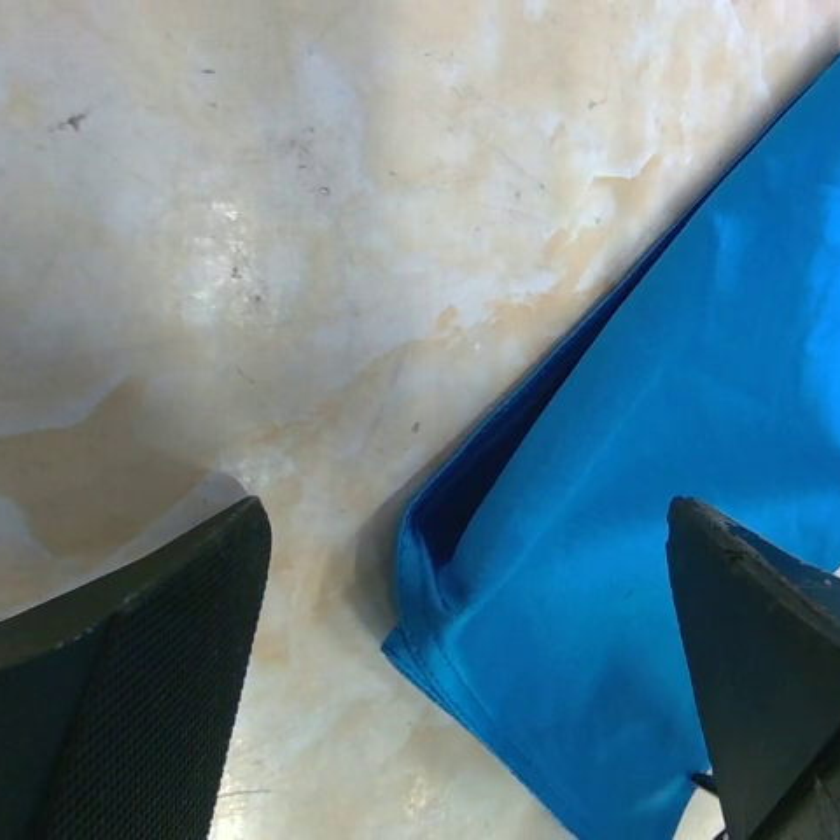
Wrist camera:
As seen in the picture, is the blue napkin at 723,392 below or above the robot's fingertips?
above
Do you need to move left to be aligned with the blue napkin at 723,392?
no
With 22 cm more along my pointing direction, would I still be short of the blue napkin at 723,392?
no
